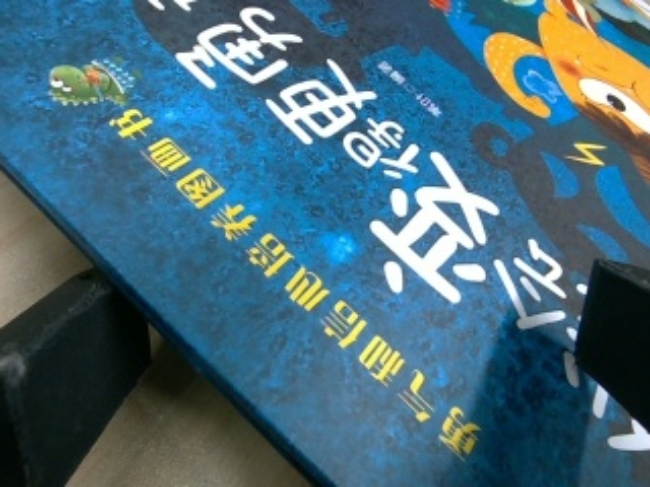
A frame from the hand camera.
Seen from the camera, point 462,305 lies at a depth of 0.09 meters.
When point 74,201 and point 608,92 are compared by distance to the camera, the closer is point 74,201.
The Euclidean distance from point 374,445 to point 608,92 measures 0.17 meters.
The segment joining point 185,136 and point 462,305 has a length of 0.06 meters.
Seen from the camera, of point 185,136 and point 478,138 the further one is point 478,138.
